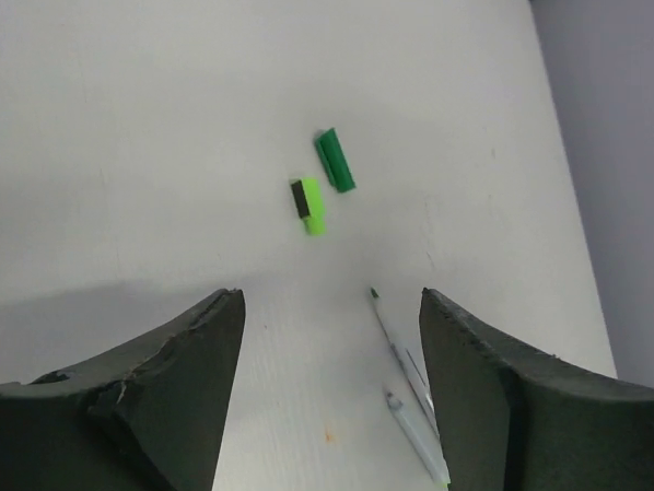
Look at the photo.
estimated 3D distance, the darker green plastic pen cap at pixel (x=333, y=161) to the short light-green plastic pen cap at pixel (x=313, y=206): 4 centimeters
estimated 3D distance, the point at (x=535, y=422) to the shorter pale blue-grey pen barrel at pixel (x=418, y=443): 24 centimeters
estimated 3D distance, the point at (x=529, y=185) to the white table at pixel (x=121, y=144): 39 centimeters
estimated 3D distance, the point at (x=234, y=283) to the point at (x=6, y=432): 18 centimeters
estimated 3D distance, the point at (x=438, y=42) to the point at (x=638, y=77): 27 centimeters
